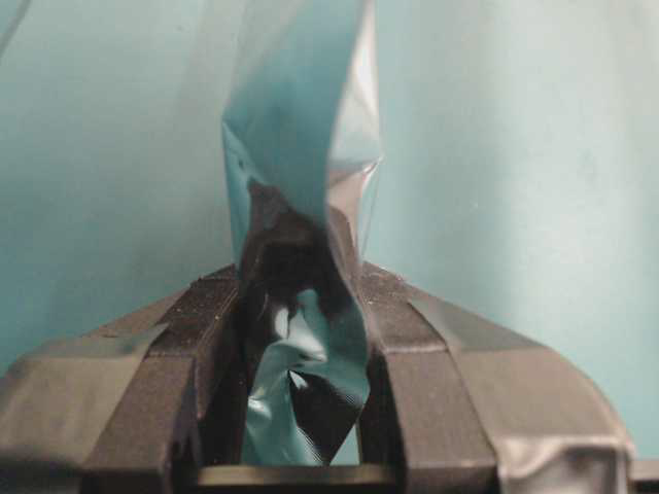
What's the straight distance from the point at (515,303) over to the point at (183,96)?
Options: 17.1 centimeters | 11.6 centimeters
11.6 centimeters
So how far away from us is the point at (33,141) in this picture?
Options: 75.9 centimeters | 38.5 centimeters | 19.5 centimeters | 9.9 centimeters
19.5 centimeters
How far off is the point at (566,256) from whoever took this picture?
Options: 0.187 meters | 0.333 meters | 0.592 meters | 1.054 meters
0.187 meters
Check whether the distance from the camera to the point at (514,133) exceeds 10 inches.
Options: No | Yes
No
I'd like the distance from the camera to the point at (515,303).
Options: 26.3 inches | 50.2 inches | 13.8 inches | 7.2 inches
7.2 inches
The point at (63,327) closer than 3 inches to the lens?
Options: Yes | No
No
